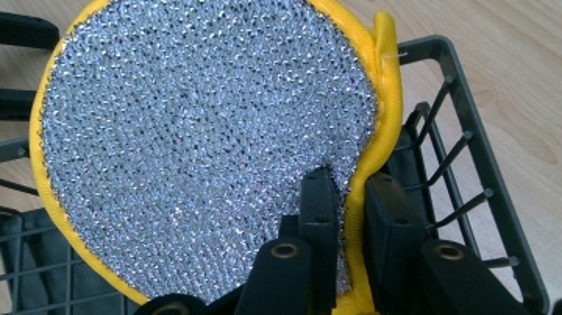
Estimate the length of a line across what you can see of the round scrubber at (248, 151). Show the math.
Physical span ≈ 9.0 cm
Opposite edges: (32, 134), (382, 163)
Span in the image = √((382 - 32)² + (163 - 134)²) = 351 px
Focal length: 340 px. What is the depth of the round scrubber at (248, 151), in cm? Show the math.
Depth = focal length × physical span / span in the image = 340 × 9.0 / 351 = 8.7 cm
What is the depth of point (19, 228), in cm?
17.7
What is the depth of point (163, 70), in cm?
8.3
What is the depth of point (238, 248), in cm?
9.5
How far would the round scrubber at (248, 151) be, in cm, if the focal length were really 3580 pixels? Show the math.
Depth = focal length × physical span / span in the image = 3580 × 9.0 / 351 = 91.8 cm
